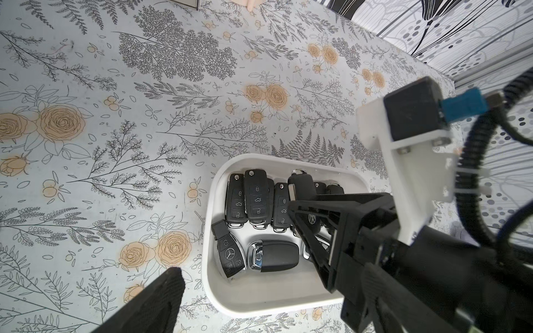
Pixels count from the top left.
Q: Does pushing the gripper 6 centimetres ahead make its fingertips undershoot the chrome-ended fob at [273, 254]? (Y/N)
A: Y
Q: Measured from the camera's view, what's the offset of the car key at [236, 215] from the chrome-ended fob at [273, 254] in left/right, up/down and forward/back? Report lengths in cm.
A: 5.0 centimetres left, 5.5 centimetres up and 1.2 centimetres back
